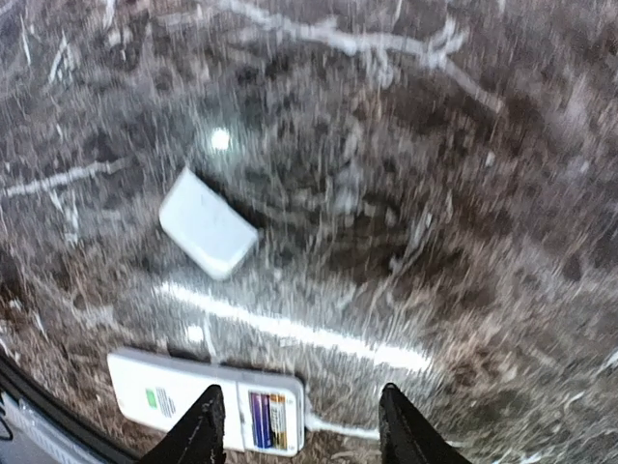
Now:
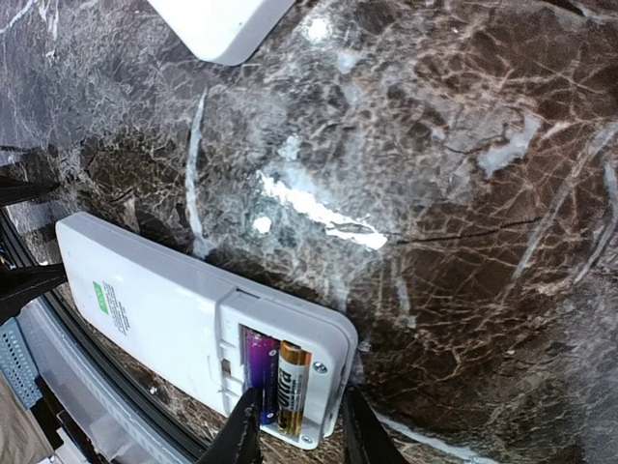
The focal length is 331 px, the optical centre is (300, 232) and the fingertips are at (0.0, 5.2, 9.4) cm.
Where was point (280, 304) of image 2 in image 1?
[265, 377]
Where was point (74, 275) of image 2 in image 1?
[124, 391]
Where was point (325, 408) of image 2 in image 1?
[297, 427]
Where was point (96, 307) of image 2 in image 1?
[144, 406]
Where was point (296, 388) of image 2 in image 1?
[280, 417]
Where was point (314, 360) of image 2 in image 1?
[286, 397]
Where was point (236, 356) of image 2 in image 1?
[247, 410]
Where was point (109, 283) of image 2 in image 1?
[161, 387]
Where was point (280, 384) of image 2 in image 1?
[272, 418]
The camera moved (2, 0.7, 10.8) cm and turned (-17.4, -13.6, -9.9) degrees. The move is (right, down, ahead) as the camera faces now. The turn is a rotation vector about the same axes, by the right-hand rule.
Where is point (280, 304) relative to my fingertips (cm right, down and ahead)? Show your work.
Same point in image 1: (265, 377)
Lens distortion: too large to triangulate
Estimated depth ≈ 8.5 cm
Right of the camera = (x - centre x) * depth / focal length = (280 - 300) * 8.5 / 331 = -0.5 cm
Down from the camera = (y - centre y) * depth / focal length = (304 - 232) * 8.5 / 331 = 1.8 cm
From the fingertips = (right, down, depth) - fingertips = (-0.5, 1.8, 8.5) - (0.0, 5.2, 9.4) = (-0.5, -3.4, -0.9) cm
Is that point where the fingertips would close? no
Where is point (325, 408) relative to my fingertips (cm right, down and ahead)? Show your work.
Same point in image 1: (297, 427)
Lens distortion: too large to triangulate
Estimated depth ≈ 8.2 cm
Right of the camera ≈ 0.7 cm
Down from the camera ≈ 4.8 cm
From the fingertips = (right, down, depth) - fingertips = (0.7, 4.8, 8.2) - (0.0, 5.2, 9.4) = (0.7, -0.4, -1.2) cm
Is that point where the fingertips would close? yes
